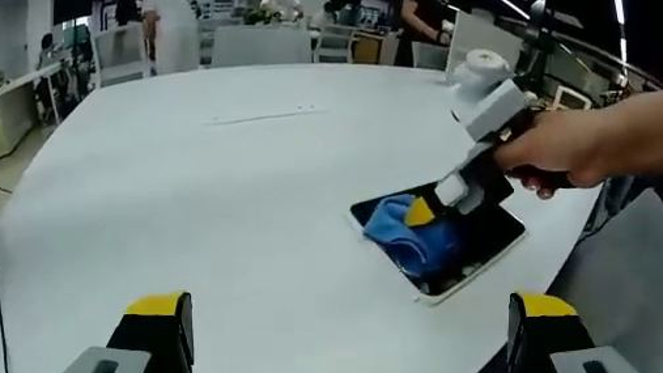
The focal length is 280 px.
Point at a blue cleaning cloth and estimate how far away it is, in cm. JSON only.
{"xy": [421, 250], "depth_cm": 28.7}
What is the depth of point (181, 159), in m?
0.418
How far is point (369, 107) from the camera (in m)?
0.739
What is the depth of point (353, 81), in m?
0.996
